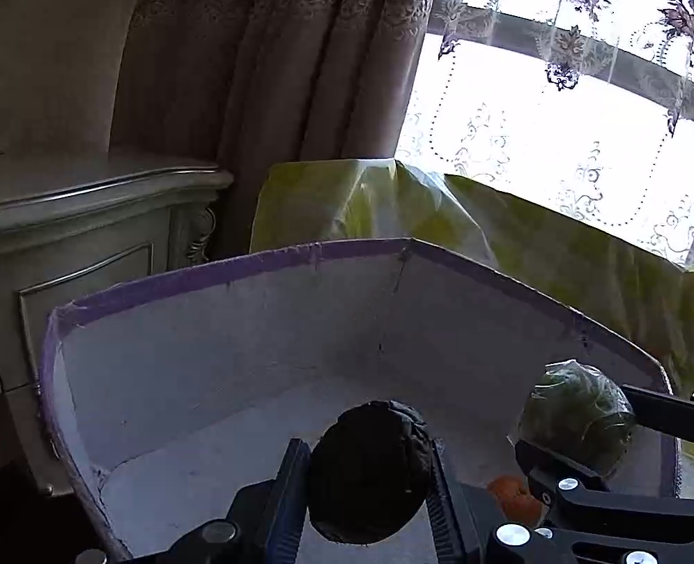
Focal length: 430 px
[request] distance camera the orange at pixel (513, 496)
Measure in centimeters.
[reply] About 23.2 centimeters.
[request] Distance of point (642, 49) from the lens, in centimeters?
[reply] Estimated at 53.3 centimeters.
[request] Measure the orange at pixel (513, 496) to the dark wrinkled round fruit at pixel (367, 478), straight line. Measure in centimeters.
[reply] It's about 18.4 centimeters.
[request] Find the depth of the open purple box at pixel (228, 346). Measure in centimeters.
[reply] The camera is 27.3 centimeters from the open purple box at pixel (228, 346).
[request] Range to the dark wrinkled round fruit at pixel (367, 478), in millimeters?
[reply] That's 102 millimeters.
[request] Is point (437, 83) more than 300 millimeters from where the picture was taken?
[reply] yes
